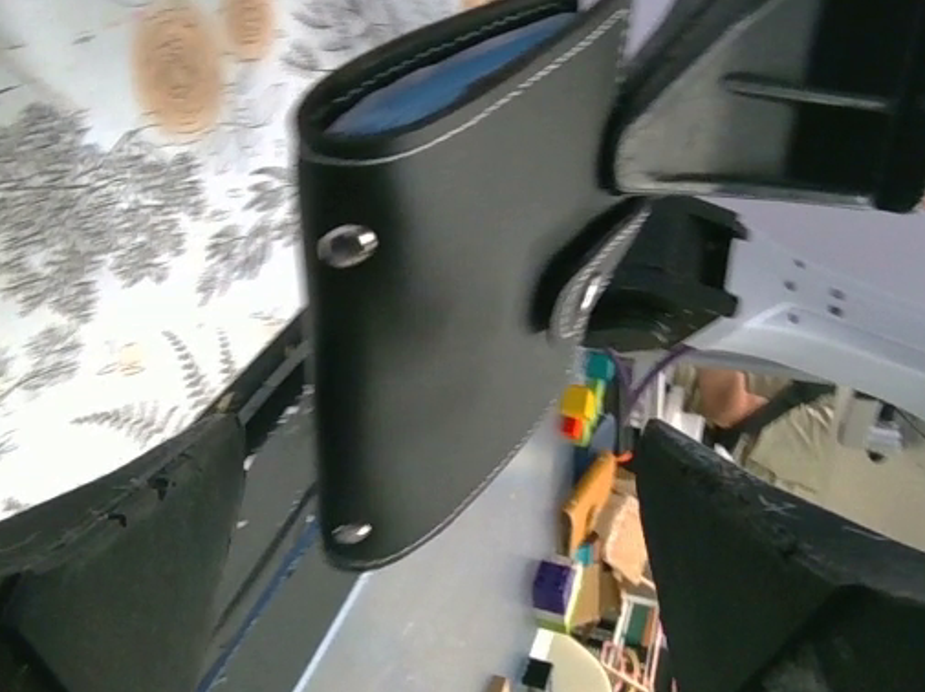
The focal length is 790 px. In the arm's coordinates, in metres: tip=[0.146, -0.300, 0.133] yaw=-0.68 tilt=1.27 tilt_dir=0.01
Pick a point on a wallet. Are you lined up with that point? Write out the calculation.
Wallet: at (469, 226)
Going straight down, the gripper lands at: (427, 432)
Gap right in the picture: about -0.011 m, ignoring height (the point only appears right of the landing spot because of the viewpoint)
Gap up in the picture: about 0.040 m
Picture right, in the arm's axes = (cos(yaw), sin(yaw)) = (cos(-0.68), sin(-0.68)) = (0.778, -0.629)
Picture up, in the arm's axes = (-sin(yaw), cos(yaw)) = (0.629, 0.778)
Move = gap right * picture right + gap up * picture up = -0.011 * (0.778, -0.629) + 0.040 * (0.629, 0.778) = (0.017, 0.038) m
Target = tip + move = (0.146, -0.300) + (0.017, 0.038) = (0.163, -0.262) m
Length of the move = sqrt(0.017^2 + 0.038^2) = 0.042 m
Lined up (within 0.02 m)? 0.042 >= 0.02, so no
